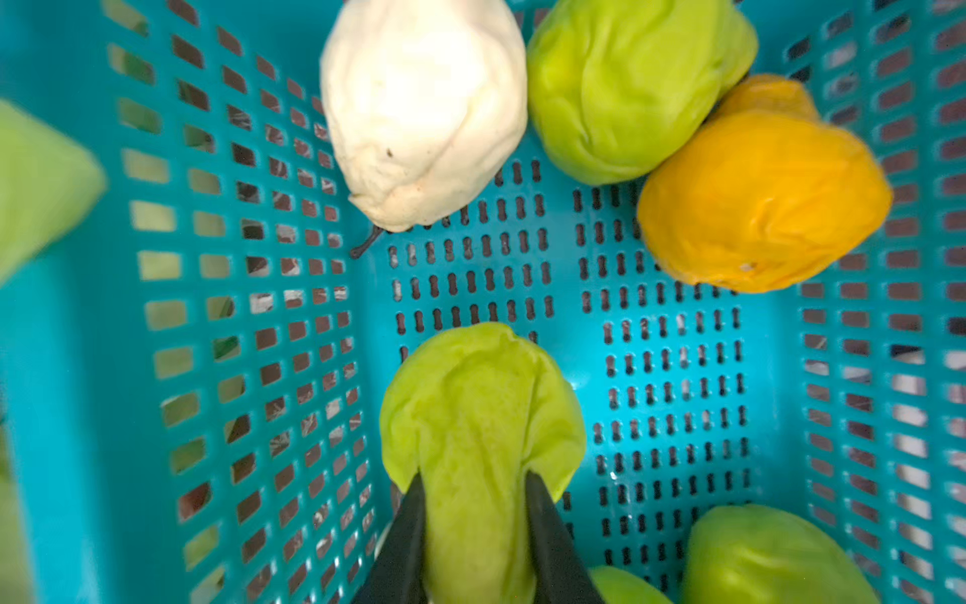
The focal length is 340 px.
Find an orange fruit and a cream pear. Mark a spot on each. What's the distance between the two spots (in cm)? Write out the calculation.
Orange fruit: at (758, 199), depth ≈ 10.3 cm
Cream pear: at (424, 114), depth ≈ 10.0 cm
Gap across the image ≈ 10.4 cm
Depth gap = 10.3 - 10.0 = 0.3 cm
Straight-line distance = √(gap across the image² + depth gap²) = √(10.4² + 0.3²) = 10.4 cm
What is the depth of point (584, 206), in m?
0.164
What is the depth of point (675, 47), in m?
0.097
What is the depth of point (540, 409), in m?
0.095
